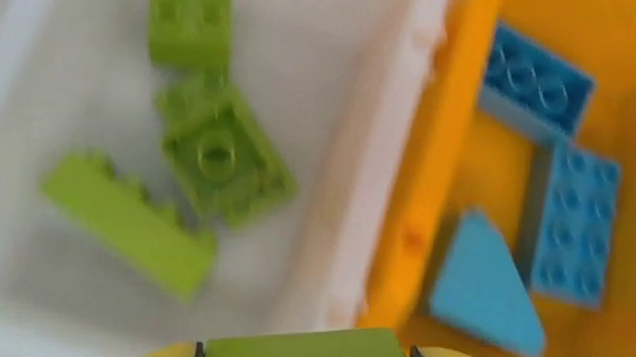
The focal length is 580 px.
**Question:** Tracing a straight line with your finger from the lime green lego at (106, 205) toward the blue brick at (570, 210), do you move right or left?
**Answer:** Right

**Question:** To shift the view from the blue lego at (533, 89) toward the lime green lego at (106, 205), should the camera pan left or right?
**Answer:** Left

